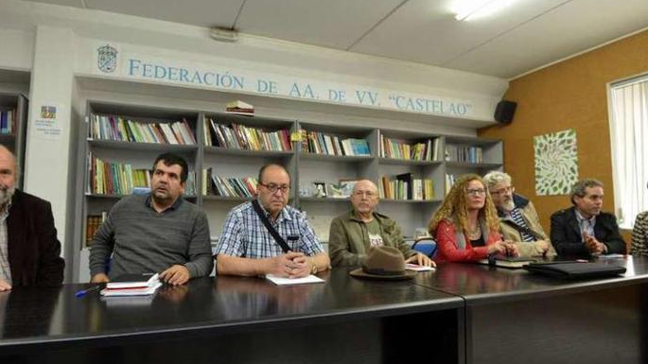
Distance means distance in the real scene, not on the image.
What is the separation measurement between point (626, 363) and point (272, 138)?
2844 mm

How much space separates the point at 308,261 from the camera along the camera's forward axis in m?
1.58

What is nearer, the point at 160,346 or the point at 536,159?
the point at 160,346

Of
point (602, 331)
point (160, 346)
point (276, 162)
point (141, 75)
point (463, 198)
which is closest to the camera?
point (160, 346)

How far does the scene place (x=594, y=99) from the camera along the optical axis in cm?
379

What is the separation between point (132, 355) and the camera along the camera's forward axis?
1070mm

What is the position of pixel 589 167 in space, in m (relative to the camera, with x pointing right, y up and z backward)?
(2.50, 0.14, -3.81)

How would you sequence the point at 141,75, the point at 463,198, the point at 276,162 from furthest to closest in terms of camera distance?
the point at 276,162 > the point at 141,75 > the point at 463,198

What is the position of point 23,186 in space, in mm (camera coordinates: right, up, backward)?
(-2300, -37, -2707)

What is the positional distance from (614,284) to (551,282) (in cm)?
23

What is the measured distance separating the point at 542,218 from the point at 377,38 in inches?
103

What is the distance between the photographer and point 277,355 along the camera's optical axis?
125 cm

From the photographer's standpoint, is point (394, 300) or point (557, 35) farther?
point (557, 35)

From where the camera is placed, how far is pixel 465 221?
2332 millimetres

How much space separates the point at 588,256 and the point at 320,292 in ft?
6.18

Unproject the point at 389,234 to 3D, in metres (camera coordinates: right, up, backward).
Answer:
(0.43, -0.34, -2.59)

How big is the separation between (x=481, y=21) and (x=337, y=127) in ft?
5.12

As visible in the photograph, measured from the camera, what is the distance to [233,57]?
135 inches

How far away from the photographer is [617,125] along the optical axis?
3.71m

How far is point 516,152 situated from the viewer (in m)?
4.53

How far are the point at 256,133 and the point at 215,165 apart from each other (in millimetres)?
530

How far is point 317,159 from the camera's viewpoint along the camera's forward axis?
13.3 ft
